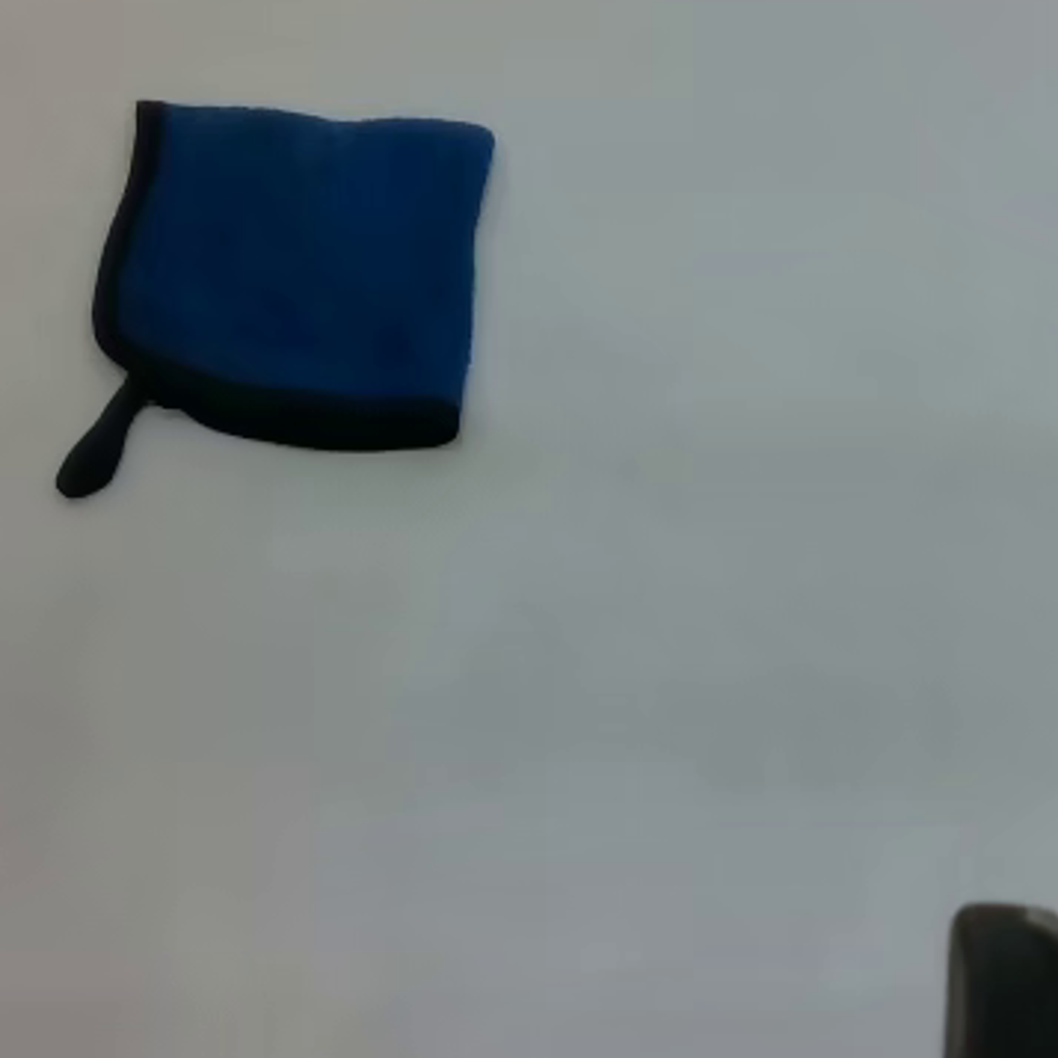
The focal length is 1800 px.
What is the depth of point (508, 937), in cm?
47.0
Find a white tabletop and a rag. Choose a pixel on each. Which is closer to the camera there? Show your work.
White tabletop: pixel (721, 703), depth ≈ 50.5 cm
Rag: pixel (297, 271), depth ≈ 56.1 cm
Compare the depths: 50.5 < 56.1
Answer: white tabletop
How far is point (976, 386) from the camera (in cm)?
56.3
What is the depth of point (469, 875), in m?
0.48
